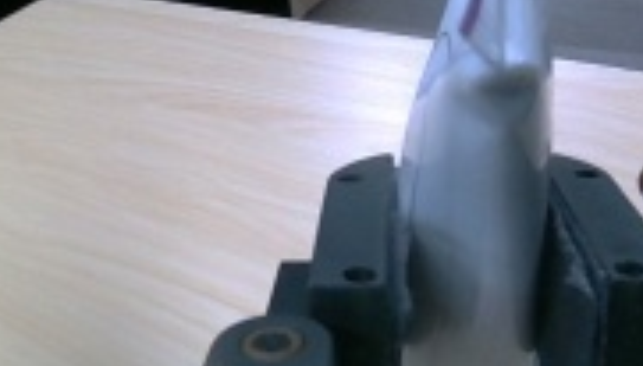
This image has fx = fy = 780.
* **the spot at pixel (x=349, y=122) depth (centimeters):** 43
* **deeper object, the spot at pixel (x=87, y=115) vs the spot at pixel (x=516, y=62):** spot at pixel (x=87, y=115)
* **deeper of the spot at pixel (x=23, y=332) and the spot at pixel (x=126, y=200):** spot at pixel (x=126, y=200)
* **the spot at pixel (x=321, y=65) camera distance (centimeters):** 49
